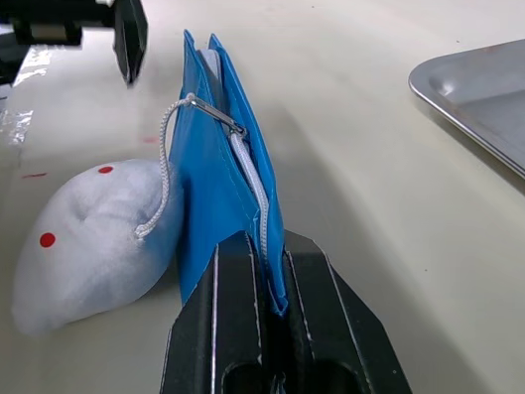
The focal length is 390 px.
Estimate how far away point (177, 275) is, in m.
0.175
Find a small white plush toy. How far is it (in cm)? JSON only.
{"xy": [101, 241], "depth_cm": 15.0}
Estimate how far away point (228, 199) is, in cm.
10.9
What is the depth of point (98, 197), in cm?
16.0
